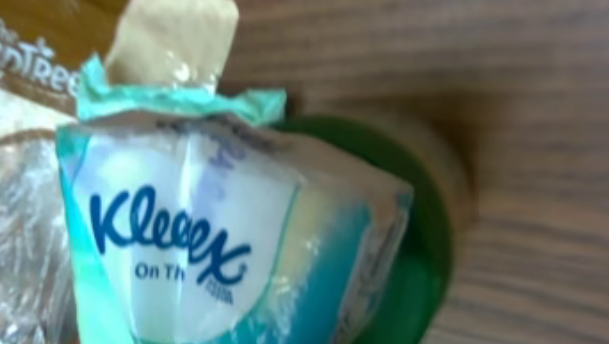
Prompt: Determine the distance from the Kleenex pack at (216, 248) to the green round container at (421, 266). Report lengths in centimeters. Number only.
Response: 6.4

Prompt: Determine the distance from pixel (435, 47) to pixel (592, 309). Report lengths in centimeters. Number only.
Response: 9.7

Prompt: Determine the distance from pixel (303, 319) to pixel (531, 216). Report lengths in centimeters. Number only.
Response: 13.8

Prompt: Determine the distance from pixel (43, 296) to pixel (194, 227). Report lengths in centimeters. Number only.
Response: 19.1

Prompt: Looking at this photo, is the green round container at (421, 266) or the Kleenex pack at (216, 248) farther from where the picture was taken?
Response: green round container

